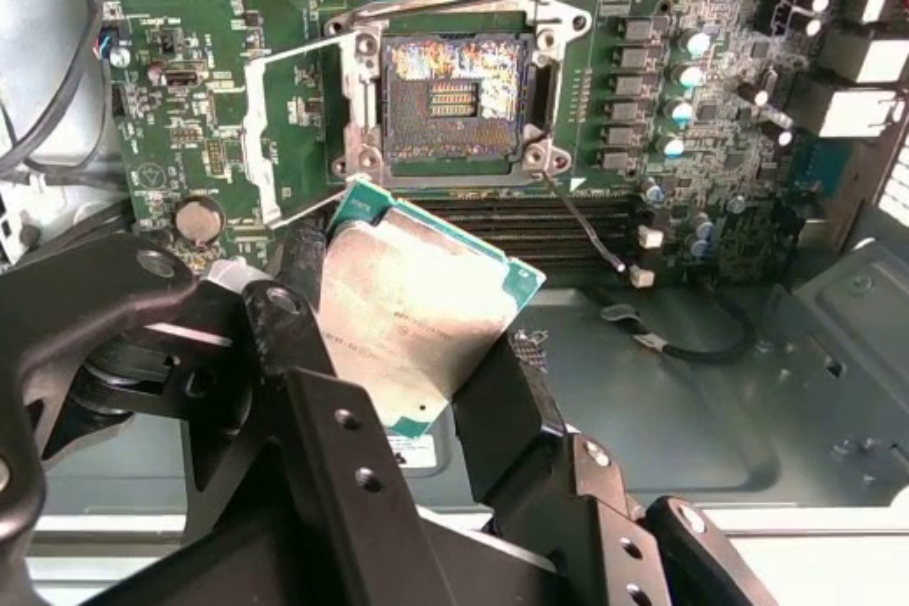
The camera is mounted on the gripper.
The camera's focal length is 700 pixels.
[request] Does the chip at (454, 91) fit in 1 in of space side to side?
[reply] no
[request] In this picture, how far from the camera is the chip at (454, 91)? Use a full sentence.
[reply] In this image, the depth of the chip at (454, 91) is roughly 28 cm.
